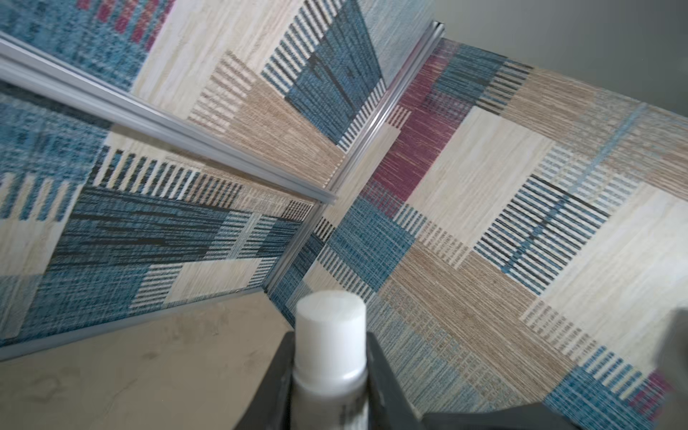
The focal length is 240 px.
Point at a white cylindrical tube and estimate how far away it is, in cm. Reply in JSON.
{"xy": [330, 373], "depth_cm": 6.8}
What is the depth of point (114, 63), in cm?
28.0
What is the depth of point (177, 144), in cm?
32.8
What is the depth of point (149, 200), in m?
0.407
